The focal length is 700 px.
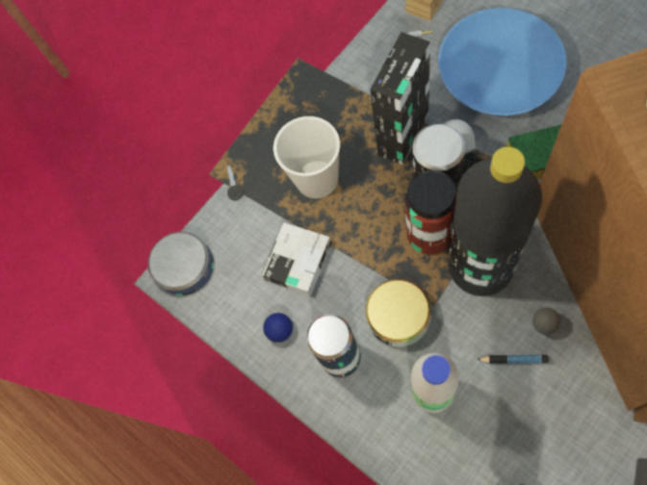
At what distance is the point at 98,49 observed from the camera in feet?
7.213

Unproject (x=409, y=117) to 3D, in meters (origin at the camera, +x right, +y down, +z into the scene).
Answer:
(0.115, -0.166, 0.929)

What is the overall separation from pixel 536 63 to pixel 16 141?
1631 millimetres

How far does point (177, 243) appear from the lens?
0.975m

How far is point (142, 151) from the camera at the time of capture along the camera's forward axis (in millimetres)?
2052

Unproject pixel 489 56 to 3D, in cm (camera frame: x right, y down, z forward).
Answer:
(25.2, -28.2, 105.2)

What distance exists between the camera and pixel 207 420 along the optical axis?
69.22 inches

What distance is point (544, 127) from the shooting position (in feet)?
3.294

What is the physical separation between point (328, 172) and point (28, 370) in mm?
1284

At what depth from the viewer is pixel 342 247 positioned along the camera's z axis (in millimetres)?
977

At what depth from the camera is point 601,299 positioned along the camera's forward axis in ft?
2.681

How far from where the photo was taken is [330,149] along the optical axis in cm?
97.8

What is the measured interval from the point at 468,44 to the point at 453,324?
1.423 feet

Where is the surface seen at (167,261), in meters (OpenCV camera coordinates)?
(-0.212, 0.026, 0.968)

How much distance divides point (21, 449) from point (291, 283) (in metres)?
0.372

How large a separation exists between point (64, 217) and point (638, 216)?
170.2cm

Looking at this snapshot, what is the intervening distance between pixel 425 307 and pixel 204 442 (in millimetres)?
963

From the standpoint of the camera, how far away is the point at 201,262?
37.84 inches
